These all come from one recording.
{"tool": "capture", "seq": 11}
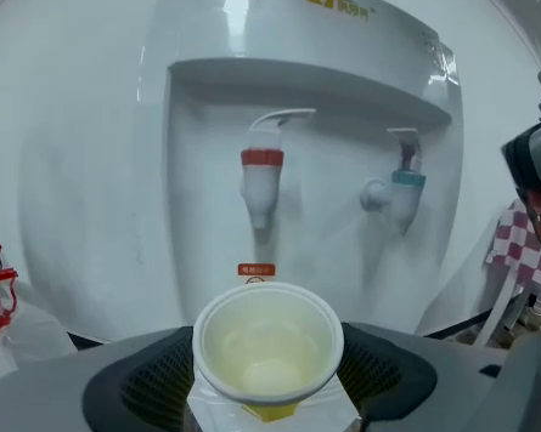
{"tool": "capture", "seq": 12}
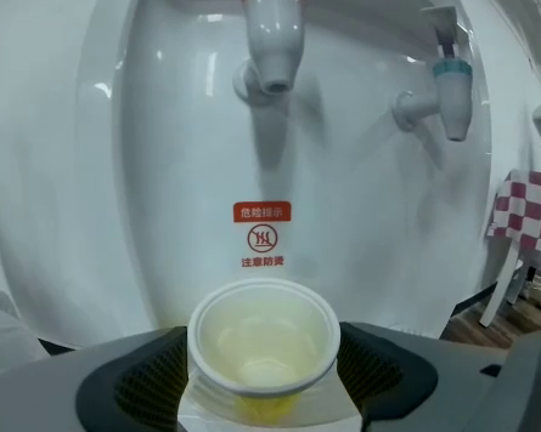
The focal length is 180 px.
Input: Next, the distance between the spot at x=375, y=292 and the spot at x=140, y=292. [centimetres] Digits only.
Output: 16.6
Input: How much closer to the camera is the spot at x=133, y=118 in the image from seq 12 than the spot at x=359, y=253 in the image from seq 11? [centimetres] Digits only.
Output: 8.9
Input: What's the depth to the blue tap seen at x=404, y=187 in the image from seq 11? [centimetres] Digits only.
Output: 11.0
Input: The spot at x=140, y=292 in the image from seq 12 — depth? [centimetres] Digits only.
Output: 8.8
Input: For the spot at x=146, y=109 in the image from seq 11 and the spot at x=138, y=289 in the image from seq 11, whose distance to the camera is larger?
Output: spot at x=138, y=289 in the image from seq 11
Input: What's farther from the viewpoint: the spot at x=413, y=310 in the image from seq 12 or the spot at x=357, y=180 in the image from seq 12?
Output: spot at x=413, y=310 in the image from seq 12
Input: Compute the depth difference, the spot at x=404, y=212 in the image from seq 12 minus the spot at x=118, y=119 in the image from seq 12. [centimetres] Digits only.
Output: 4.7
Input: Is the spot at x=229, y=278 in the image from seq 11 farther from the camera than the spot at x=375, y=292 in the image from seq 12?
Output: Yes
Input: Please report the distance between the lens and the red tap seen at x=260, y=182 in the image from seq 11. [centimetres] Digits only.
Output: 9.7
